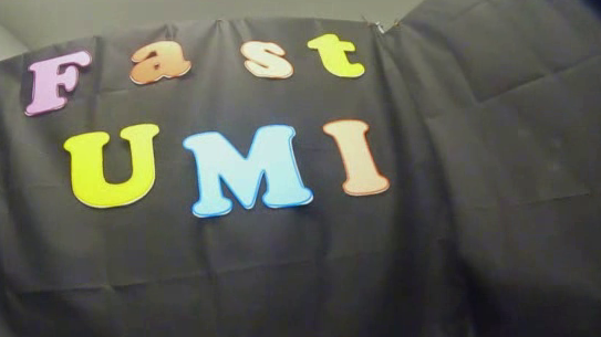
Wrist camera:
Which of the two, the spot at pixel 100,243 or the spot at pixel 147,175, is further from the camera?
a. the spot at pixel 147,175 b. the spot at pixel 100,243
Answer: a
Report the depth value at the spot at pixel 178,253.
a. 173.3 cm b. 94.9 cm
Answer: b
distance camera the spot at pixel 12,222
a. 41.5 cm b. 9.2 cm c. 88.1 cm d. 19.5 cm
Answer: c
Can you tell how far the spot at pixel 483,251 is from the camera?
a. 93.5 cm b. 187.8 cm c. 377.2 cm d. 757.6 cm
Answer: a
